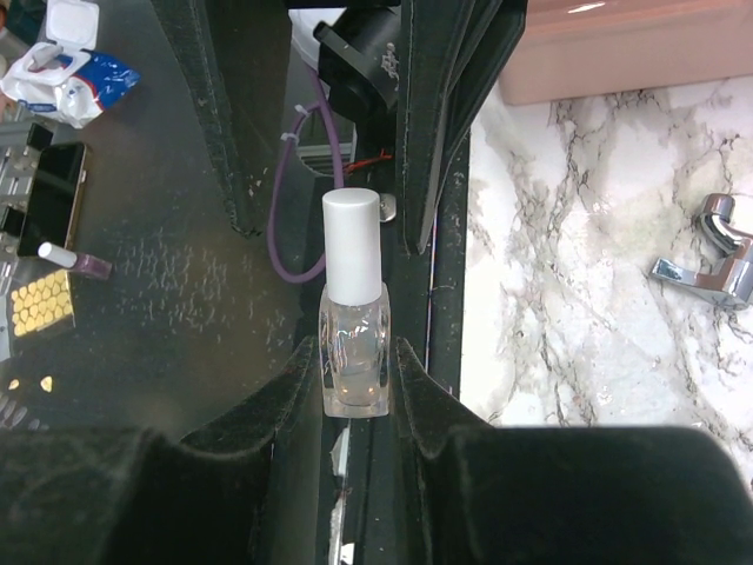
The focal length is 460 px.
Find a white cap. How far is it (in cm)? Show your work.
Pixel: (351, 208)
Edges: (350, 188), (354, 305)
Apparent span = sqrt((354 - 350)^2 + (305 - 188)^2) = 117 px
Physical span: about 3.2 cm
Distance from the camera = focal length * physical span / apparent span = 460 * 3.2 / 117 = 12.6 cm
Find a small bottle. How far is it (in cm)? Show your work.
Pixel: (354, 312)
Edges: (321, 303), (388, 303)
Apparent span = 388 - 321 = 67 px
Physical span: about 2.0 cm
Distance from the camera = focal length * physical span / apparent span = 460 * 2.0 / 67 = 13.7 cm
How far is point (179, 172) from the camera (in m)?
0.524
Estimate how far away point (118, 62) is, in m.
0.566
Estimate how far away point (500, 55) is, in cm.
13.1
